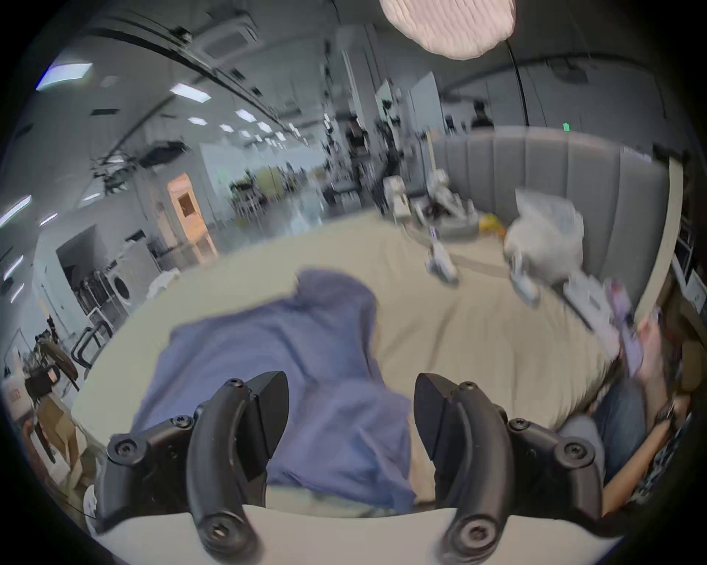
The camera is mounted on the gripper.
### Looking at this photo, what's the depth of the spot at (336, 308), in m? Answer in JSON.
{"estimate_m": 0.457}

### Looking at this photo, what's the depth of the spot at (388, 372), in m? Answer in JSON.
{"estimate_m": 0.308}

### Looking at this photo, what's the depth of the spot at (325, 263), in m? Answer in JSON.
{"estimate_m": 0.671}

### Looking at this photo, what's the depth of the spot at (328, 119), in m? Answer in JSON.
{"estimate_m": 5.643}

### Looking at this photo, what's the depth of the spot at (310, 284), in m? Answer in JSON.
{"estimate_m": 0.521}

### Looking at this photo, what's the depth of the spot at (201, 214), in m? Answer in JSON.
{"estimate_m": 5.659}

